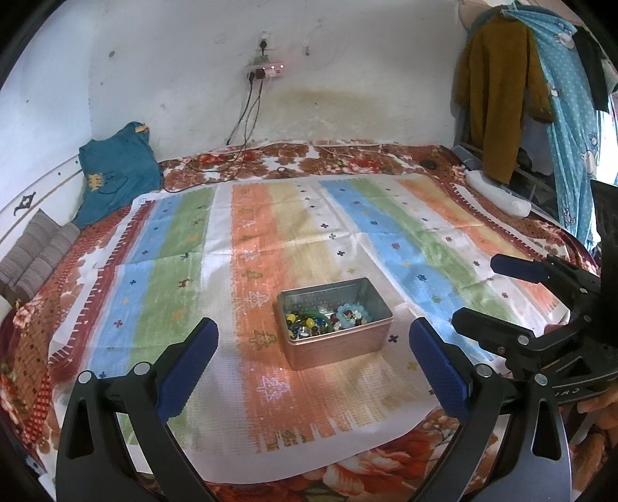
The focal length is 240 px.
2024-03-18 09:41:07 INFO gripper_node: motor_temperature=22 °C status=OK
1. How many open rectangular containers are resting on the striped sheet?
There is one open rectangular container on the striped sheet.
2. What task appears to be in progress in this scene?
Possibly handling small items in a container.
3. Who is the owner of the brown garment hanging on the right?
The photo cannot show this.
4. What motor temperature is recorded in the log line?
22 °C
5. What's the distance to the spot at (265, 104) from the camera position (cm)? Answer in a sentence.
I'd estimate 93 cm.
